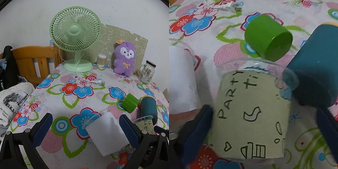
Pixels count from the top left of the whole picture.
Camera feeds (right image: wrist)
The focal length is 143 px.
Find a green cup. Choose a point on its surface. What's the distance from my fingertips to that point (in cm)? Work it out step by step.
Where the fingertips would meet: at (265, 107), depth ≈ 12.9 cm
Green cup: at (268, 40), depth ≈ 16.7 cm
Ahead = object depth - fingertip depth = 16.7 - 12.9 = 3.8 cm
Right of the fingertips ≈ 0.3 cm
Down from the fingertips ≈ -7.0 cm
Total distance = √(ahead² + right² + down²) = √(3.8² + 0.3² + (-7.0)²) = 8.0 cm
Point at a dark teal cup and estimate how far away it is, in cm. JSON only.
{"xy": [323, 68], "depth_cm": 12.9}
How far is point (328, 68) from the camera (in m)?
0.129
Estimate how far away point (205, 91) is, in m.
0.170
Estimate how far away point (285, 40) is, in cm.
18.1
